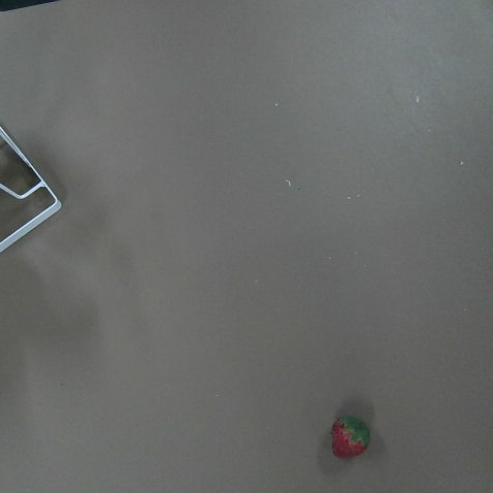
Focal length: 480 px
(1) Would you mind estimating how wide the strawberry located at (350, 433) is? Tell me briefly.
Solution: I'd say 0.030 m.
